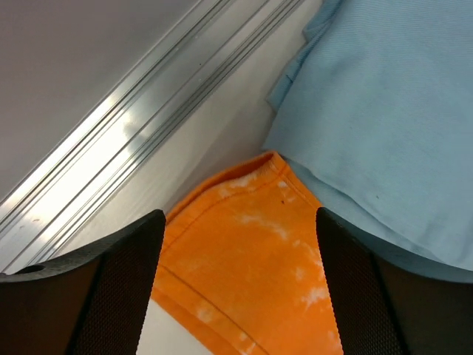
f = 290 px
Query: Is the cloth at pixel <372, 129> on the gripper's right or left side?
Result: Right.
Query: tool tip to the orange fabric at pixel <240, 279>, distance please
(in centimeters)
Result: 12.9 cm.
Query: How much does the wrist need to advance for the fingertips to be even with the cloth at pixel <372, 129>? (in centimeters)
Result: 9.9 cm.
